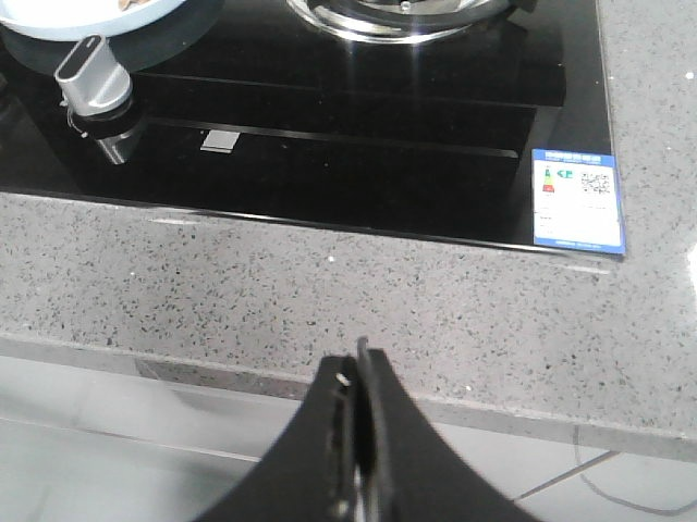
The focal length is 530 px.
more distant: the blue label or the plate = plate
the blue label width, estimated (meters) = 0.046
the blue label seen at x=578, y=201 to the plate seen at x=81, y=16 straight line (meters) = 0.359
